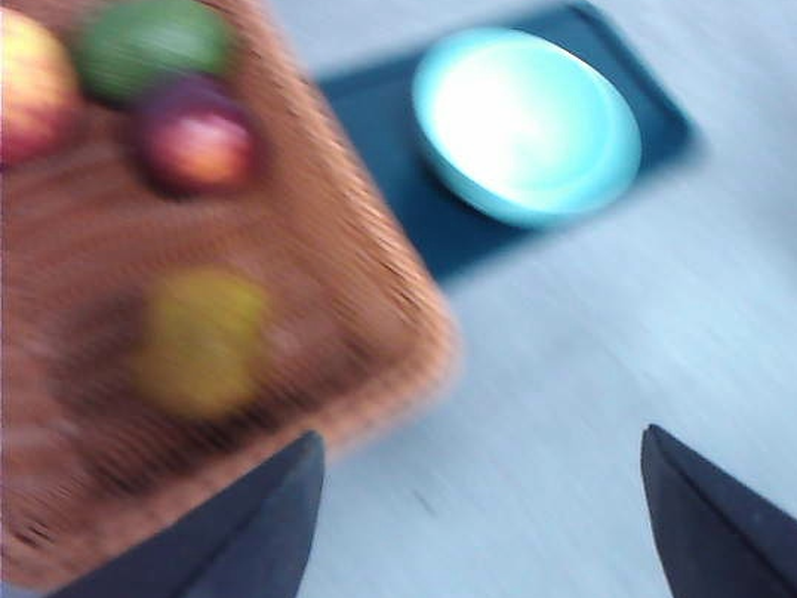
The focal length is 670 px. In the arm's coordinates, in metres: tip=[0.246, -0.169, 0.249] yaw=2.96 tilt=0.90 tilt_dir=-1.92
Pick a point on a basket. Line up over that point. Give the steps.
Basket: at (104, 469)
Where the gripper would land: (389, 590)
Error right in the picture ≈ -0.130 m
Error up in the picture ≈ 0.045 m
Picture right, in the arm's axes = (cos(yaw), sin(yaw)) = (cos(2.96), sin(2.96)) = (-0.984, 0.181)
Picture up, in the arm's axes = (-sin(yaw), cos(yaw)) = (-0.181, -0.984)
Move = error right * picture right + error up * picture up = -0.130 * (-0.984, 0.181) + 0.045 * (-0.181, -0.984) = (0.120, -0.068) m
Goal = tip + move = (0.246, -0.169) + (0.120, -0.068) = (0.366, -0.237) m
Length of the move = sqrt(0.120^2 + (-0.068)^2) = 0.138 m
Lined up already (within 0.02 m)? 0.138 >= 0.02, so no
